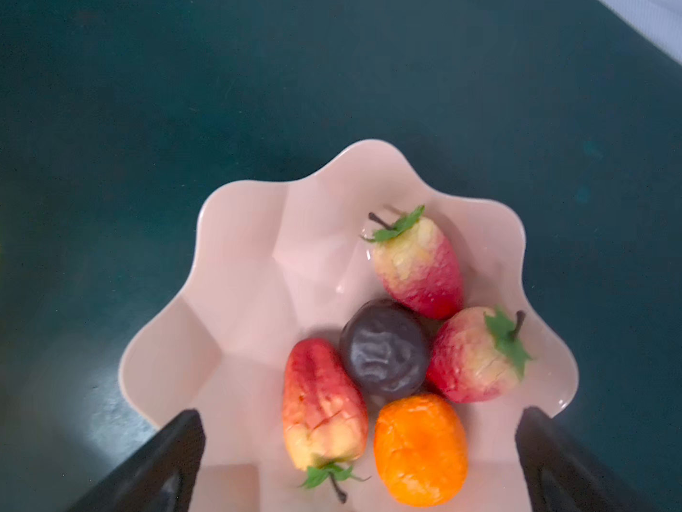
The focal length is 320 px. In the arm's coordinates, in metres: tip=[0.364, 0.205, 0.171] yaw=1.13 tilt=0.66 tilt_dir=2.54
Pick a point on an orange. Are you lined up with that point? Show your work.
Orange: pixel (419, 442)
Going straight down, the gripper lands at: (324, 368)
Offset right in the picture ~ 0.059 m
Offset up in the picture ~ -0.040 m
Picture right, in the arm's axes = (cos(yaw), sin(yaw)) = (cos(1.13), sin(1.13)) = (0.427, 0.904)
Picture up, in the arm's axes = (-sin(yaw), cos(yaw)) = (-0.904, 0.427)
Move = offset right * picture right + offset up * picture up = 0.059 * (0.427, 0.904) + (-0.040) * (-0.904, 0.427) = (0.061, 0.036) m
New position = tip + move = (0.364, 0.205) + (0.061, 0.036) = (0.425, 0.241) m
Length of the move = sqrt(0.061**2 + 0.036**2) = 0.071 m
Lined up (within 0.02 m)? 0.071 >= 0.02, so no
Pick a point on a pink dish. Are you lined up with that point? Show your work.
Pink dish: pixel (282, 280)
Going straight down, the gripper lands at: (324, 368)
Offset right in the picture ~ -0.031 m
Offset up in the picture ~ 0.055 m
Picture right, in the arm's axes = (cos(yaw), sin(yaw)) = (cos(1.13), sin(1.13)) = (0.427, 0.904)
Picture up, in the arm's axes = (-sin(yaw), cos(yaw)) = (-0.904, 0.427)
Move = offset right * picture right + offset up * picture up = -0.031 * (0.427, 0.904) + 0.055 * (-0.904, 0.427) = (-0.063, -0.005) m
New position = tip + move = (0.364, 0.205) + (-0.063, -0.005) = (0.301, 0.200) m
Length of the move = sqrt((-0.063)**2 + (-0.005)**2) = 0.063 m
Lined up (within 0.02 m)? 0.063 >= 0.02, so no
